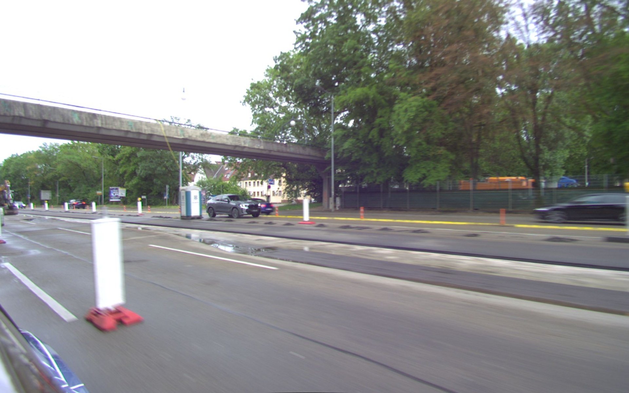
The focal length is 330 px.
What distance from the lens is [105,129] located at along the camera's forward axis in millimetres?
16818

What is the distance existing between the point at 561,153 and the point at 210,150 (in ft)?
151

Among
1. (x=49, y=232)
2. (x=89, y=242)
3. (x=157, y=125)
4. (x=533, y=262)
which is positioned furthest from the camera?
(x=157, y=125)

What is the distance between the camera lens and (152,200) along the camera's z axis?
5906cm

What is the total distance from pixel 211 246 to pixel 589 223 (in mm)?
16145

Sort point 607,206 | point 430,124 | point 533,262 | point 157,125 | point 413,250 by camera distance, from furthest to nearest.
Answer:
1. point 430,124
2. point 157,125
3. point 607,206
4. point 413,250
5. point 533,262

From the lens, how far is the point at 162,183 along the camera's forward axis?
6009cm

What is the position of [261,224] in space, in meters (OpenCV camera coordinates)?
(-2.61, 1.50, 17.55)

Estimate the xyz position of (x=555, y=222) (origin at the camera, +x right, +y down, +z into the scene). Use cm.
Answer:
(1167, 124, 1549)

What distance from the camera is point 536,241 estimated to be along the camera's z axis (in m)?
8.93

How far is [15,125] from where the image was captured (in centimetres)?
1447

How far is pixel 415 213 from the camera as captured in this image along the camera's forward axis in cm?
2478

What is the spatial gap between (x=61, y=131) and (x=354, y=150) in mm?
18832

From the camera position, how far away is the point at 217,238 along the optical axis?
12407 millimetres

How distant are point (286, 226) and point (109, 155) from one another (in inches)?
2395

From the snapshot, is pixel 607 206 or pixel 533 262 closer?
pixel 533 262

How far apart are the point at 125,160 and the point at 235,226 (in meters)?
51.7

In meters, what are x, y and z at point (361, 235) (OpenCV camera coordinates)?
(1.81, 1.37, 11.34)

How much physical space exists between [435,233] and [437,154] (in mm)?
17078

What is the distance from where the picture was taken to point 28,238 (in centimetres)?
1372

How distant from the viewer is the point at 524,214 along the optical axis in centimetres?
2119

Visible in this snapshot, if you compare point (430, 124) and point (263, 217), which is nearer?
point (430, 124)

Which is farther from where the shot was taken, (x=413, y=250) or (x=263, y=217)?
(x=263, y=217)
